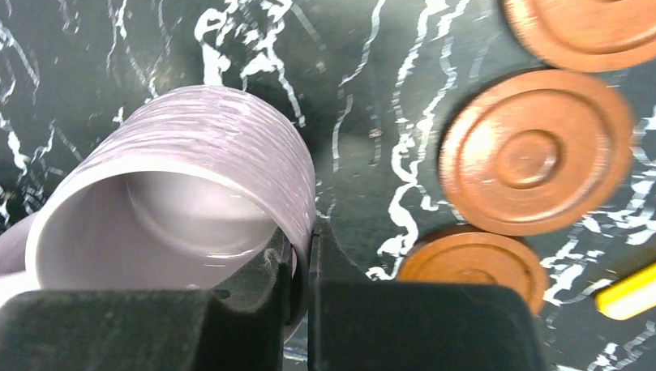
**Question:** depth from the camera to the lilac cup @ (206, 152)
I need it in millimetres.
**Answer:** Somewhere near 104mm.

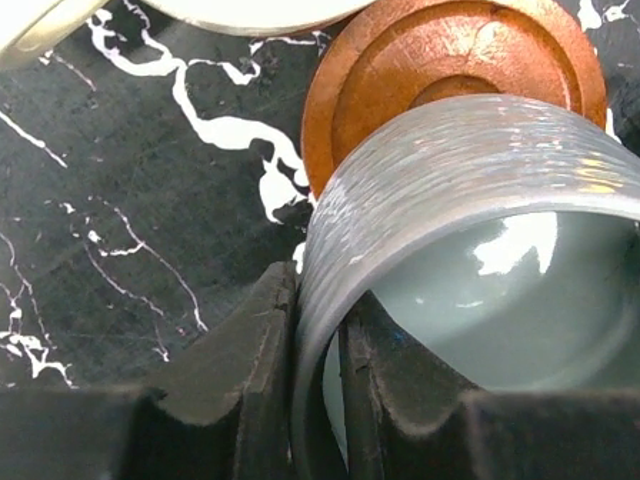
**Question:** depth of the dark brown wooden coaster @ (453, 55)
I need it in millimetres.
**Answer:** Somewhere near 205mm.

